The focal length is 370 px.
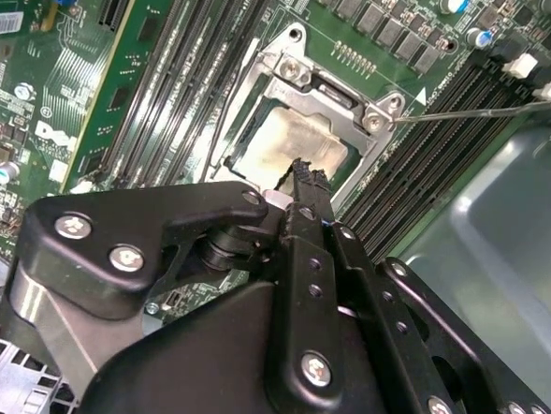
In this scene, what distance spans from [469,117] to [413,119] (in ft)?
0.090

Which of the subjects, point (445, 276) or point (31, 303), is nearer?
point (31, 303)

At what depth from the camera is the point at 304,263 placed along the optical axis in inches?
3.57

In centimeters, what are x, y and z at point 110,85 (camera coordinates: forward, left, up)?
(14.1, 6.3, 4.6)

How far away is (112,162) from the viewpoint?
7.14 inches

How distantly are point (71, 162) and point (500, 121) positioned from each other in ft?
0.640

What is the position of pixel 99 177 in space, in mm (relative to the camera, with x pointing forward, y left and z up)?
(180, 85, 14)

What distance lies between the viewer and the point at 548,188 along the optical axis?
16.1cm

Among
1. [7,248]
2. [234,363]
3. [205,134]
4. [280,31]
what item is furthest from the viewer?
[7,248]

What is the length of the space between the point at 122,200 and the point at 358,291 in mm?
62

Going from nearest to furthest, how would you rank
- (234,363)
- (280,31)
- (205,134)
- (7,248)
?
(234,363) < (280,31) < (205,134) < (7,248)

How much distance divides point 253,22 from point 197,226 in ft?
0.336

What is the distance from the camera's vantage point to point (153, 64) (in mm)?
160

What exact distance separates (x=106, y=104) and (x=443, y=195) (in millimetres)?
170

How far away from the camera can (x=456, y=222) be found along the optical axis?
0.645 feet

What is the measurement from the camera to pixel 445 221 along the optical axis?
203 millimetres

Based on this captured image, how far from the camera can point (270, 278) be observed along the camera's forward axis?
0.097 m

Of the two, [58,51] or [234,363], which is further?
[58,51]

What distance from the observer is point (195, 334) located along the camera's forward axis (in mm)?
65

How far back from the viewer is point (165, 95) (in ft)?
0.549

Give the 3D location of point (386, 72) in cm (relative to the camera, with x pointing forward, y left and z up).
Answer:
(16.7, -5.0, 6.1)

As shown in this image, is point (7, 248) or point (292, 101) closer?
point (292, 101)

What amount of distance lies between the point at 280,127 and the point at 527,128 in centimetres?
12.2
